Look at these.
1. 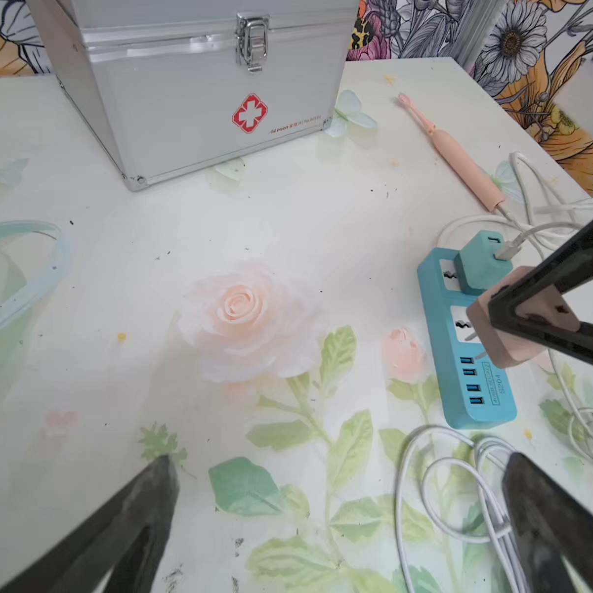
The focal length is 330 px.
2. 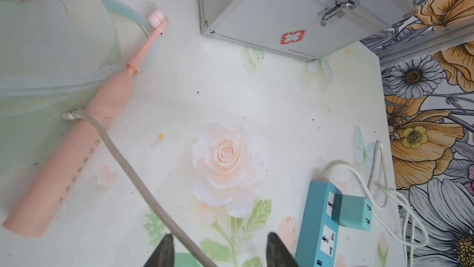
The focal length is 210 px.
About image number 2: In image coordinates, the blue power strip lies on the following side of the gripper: right.
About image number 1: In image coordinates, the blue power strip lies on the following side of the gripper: right.
